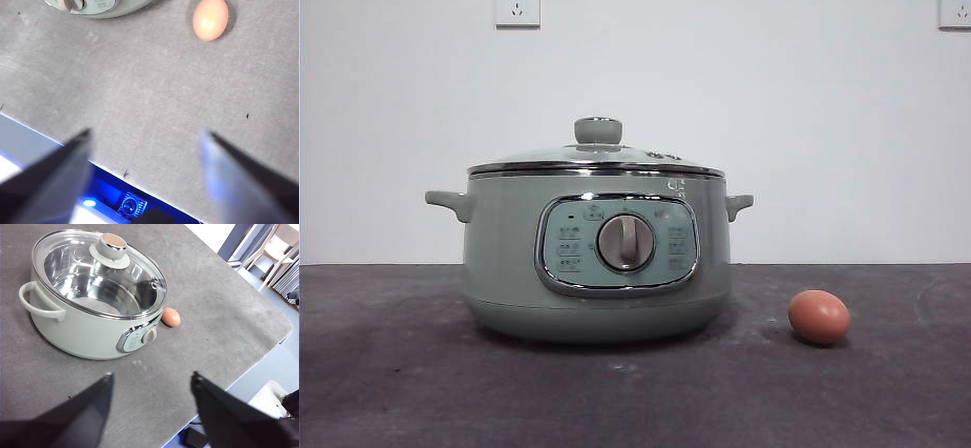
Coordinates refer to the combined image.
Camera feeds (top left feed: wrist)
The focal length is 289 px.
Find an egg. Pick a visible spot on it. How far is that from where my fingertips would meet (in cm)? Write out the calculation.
Where the fingertips would meet: at (147, 134), depth ≈ 13.4 cm
Egg: at (210, 17), depth ≈ 35.0 cm
Ahead = object depth - fingertip depth = 35.0 - 13.4 = 21.6 cm
Right of the fingertips ≈ 7.6 cm
Down from the fingertips ≈ -10.0 cm
Straight-line distance = √(ahead² + right² + down²) = √(21.6² + 7.6² + (-10.0)²) = 25.0 cm
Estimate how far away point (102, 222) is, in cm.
35.0
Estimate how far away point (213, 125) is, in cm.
34.9
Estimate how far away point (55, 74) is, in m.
0.430
